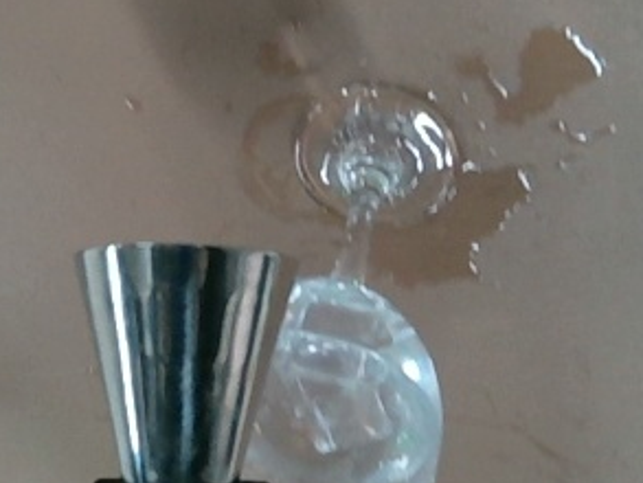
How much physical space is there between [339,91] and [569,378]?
0.626 feet

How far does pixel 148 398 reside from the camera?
155mm

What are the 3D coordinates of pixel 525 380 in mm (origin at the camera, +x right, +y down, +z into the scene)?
(101, 70, 438)

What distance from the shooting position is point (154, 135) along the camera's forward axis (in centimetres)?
37.9

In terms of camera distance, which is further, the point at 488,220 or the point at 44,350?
the point at 44,350

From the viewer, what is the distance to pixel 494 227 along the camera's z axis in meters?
0.380

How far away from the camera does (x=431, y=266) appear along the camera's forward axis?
1.314ft

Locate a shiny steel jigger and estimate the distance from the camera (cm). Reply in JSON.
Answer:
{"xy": [174, 361], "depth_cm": 15.5}

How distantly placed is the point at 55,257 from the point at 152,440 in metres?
0.311

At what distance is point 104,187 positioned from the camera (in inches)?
15.92

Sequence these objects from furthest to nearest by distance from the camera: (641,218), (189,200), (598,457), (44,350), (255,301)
(44,350) > (598,457) > (189,200) > (641,218) > (255,301)

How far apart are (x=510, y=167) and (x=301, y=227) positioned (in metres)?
0.098

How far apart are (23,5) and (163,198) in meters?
0.109

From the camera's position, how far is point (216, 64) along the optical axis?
35.0 cm

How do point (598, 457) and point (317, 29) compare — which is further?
point (598, 457)

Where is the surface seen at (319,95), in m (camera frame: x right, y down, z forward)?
(-0.002, -0.060, 0.351)

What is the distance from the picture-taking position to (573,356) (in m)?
0.422

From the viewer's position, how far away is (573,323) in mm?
408

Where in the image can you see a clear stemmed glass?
(354, 407)
